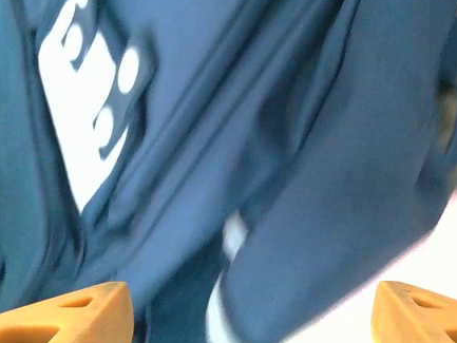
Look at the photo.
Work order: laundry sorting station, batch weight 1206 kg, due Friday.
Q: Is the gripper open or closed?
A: Open
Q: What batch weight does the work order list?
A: The work order lists a batch weight of 1206 kg.
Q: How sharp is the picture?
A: Blurry and out of focus
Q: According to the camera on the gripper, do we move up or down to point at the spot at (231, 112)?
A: up
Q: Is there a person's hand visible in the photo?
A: No, there is no hand in view.
